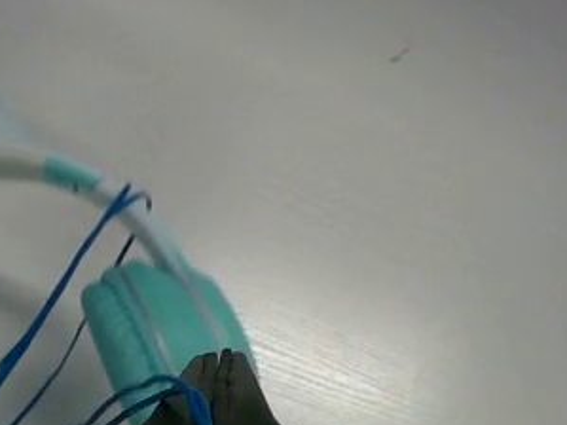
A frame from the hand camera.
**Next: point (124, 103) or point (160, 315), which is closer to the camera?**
Point (160, 315).

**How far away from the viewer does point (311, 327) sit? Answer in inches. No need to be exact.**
18 in.

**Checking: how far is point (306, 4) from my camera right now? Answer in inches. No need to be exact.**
21 in.

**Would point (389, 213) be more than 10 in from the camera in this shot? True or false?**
True.

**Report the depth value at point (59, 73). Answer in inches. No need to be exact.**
18 in.

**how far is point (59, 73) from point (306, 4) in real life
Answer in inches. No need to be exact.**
7 in.

